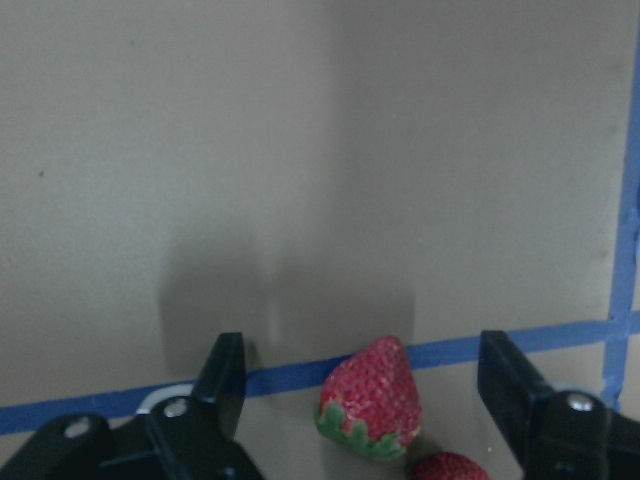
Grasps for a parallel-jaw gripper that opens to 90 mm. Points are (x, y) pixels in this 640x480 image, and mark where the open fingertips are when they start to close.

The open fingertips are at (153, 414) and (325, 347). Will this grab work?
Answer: No

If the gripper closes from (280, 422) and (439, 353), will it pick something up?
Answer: Yes

